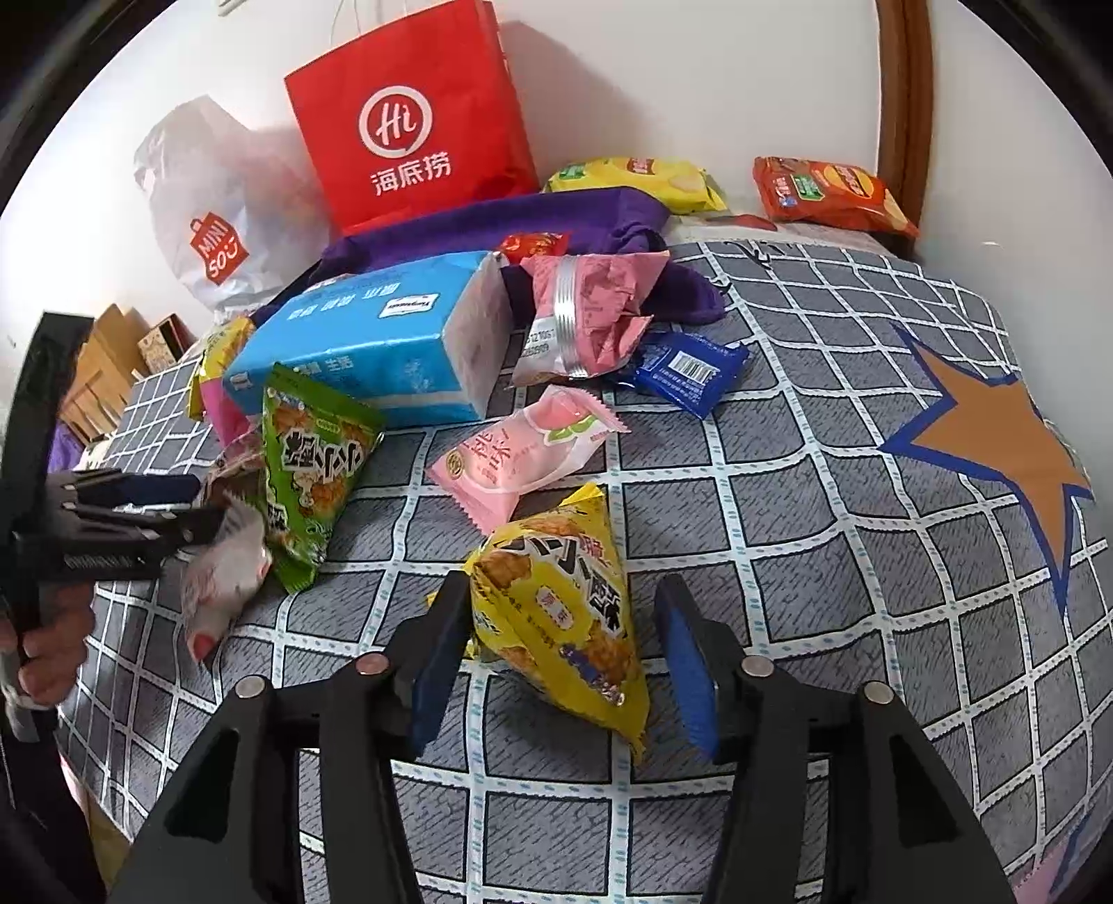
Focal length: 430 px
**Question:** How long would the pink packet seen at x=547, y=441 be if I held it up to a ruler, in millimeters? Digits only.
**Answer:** 65

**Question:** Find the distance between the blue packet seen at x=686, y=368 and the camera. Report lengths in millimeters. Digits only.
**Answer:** 184

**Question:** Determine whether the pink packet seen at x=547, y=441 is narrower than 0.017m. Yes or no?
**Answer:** No

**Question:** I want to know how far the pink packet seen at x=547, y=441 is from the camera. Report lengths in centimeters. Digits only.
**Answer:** 15.5

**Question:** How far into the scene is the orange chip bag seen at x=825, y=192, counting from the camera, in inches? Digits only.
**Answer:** 12.7

